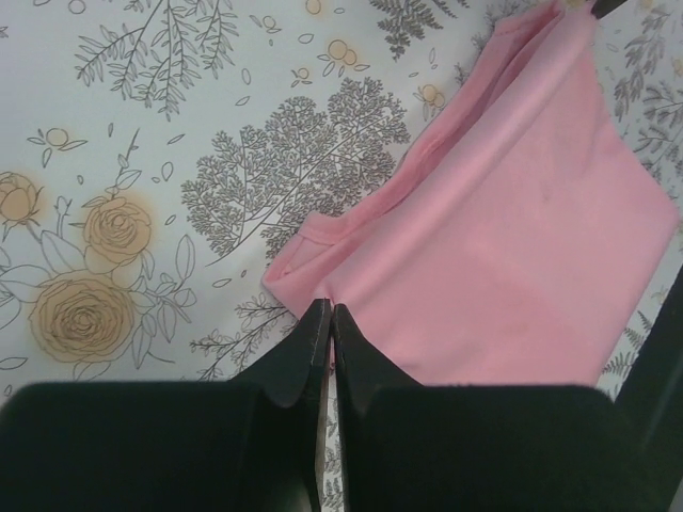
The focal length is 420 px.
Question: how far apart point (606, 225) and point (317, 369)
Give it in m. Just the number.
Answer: 0.272

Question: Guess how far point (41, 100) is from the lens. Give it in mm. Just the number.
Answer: 169

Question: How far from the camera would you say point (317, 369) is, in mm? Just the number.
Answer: 87

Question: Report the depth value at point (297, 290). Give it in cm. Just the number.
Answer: 20.2

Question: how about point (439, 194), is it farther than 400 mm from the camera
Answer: No

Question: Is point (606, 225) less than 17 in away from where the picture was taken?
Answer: Yes

